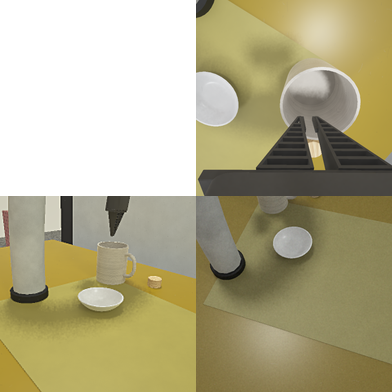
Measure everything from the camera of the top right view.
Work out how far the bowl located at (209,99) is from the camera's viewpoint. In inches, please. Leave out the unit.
10.6
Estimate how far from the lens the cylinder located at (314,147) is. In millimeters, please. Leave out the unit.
280
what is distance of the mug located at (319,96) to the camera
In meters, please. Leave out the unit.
0.262
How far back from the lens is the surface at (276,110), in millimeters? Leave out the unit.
279
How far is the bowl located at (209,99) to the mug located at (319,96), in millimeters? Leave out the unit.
207
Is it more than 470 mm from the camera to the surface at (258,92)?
No
